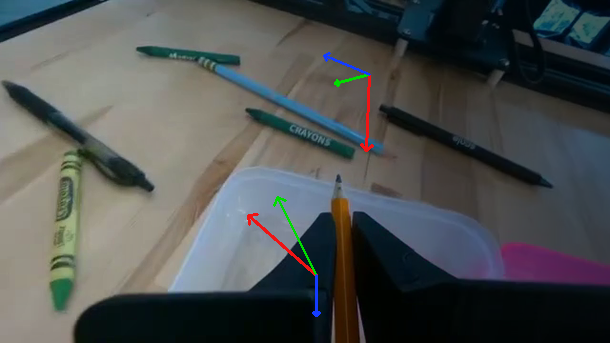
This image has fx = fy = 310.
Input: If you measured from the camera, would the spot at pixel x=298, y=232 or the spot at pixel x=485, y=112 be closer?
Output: The spot at pixel x=298, y=232.
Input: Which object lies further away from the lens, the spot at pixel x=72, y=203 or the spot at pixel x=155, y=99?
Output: The spot at pixel x=155, y=99.
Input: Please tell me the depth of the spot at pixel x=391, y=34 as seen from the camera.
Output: 347 mm.
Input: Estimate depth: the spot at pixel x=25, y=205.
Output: 159 mm.
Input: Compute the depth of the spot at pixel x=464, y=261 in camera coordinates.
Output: 148 mm.
